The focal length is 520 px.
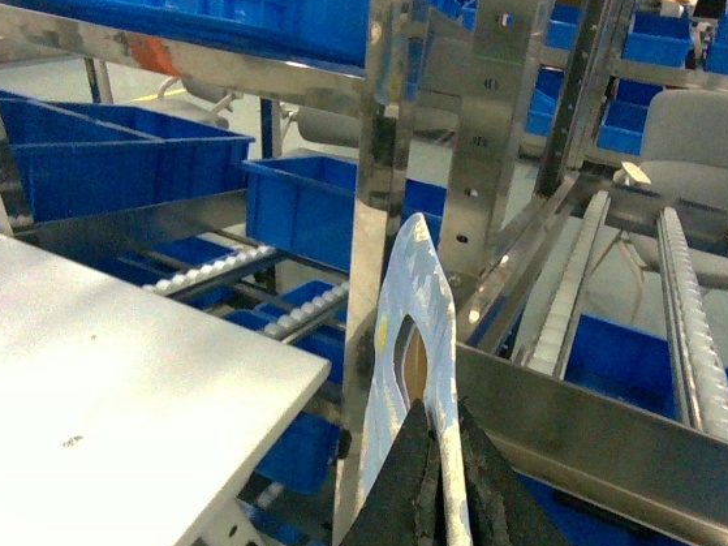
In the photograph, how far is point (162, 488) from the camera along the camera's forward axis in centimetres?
48.1

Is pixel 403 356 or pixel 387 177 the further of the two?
pixel 387 177

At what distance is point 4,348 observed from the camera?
639 mm

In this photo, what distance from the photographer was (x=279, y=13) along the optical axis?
0.48m

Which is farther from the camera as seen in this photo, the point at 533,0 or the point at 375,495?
the point at 533,0

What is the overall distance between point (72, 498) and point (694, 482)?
529 millimetres

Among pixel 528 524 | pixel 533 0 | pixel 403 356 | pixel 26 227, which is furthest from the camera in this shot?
pixel 26 227

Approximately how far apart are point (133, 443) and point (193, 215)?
0.77 m

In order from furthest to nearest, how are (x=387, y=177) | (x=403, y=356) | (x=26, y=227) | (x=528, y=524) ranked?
(x=26, y=227)
(x=387, y=177)
(x=403, y=356)
(x=528, y=524)

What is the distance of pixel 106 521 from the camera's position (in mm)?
449

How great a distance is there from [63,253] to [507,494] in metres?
1.05

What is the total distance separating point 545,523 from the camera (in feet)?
0.21

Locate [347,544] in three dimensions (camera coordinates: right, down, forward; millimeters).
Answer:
(-2, 33, 62)

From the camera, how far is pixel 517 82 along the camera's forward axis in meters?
0.43

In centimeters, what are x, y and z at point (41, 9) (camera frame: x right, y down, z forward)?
(-35.5, -29.0, 60.0)

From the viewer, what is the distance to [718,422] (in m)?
0.42

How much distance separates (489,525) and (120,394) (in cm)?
60.1

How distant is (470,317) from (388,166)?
0.16 metres

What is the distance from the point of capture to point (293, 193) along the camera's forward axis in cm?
104.6

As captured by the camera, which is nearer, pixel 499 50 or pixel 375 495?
pixel 375 495

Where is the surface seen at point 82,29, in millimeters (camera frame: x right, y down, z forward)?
(-283, -246, 546)

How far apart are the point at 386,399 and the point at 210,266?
910 millimetres

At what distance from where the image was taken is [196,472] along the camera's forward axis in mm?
497
